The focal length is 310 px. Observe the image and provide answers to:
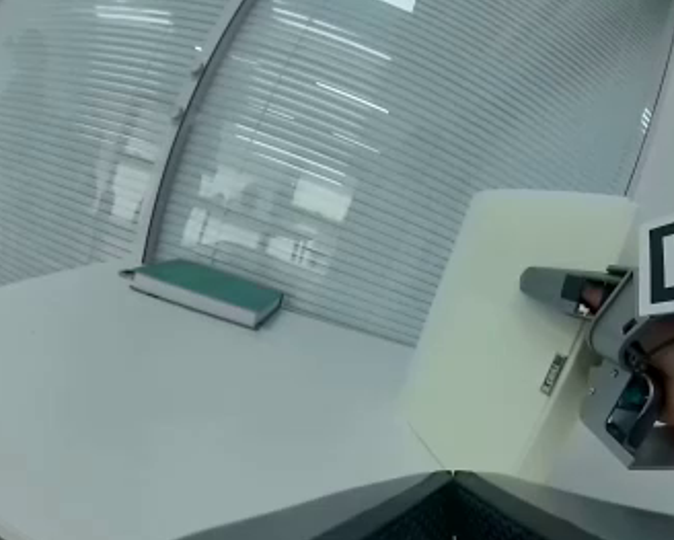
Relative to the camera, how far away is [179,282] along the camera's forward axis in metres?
0.597

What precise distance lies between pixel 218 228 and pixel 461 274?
1.869 feet

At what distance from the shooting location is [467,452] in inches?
9.90

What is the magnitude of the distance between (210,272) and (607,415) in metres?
0.737

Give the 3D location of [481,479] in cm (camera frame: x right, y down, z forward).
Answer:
(4.3, 6.8, 7.8)

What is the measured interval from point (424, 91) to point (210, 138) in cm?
47.5

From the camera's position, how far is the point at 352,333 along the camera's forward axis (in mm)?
697

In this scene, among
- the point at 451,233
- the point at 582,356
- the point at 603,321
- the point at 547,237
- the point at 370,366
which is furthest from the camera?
the point at 451,233

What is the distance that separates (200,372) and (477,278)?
1.149ft

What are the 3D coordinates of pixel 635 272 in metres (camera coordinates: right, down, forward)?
(0.171, -0.006, 0.127)

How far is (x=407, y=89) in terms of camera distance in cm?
65.3

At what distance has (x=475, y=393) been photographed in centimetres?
26.7

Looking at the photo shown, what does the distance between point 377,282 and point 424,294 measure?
11.4cm

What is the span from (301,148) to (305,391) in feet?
1.665

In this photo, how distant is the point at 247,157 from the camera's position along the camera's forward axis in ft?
2.322

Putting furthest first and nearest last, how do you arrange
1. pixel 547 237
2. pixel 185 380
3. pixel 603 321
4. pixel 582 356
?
1. pixel 185 380
2. pixel 547 237
3. pixel 582 356
4. pixel 603 321

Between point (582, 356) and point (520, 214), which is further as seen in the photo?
point (520, 214)

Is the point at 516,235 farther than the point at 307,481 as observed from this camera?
Yes

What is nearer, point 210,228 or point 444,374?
point 444,374

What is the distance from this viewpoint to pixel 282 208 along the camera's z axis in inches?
28.10

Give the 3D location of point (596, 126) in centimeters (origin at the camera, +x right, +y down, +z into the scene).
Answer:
(63.1, -41.8, 60.0)

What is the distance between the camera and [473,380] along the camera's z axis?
276 mm

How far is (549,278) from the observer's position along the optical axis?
8.01 inches
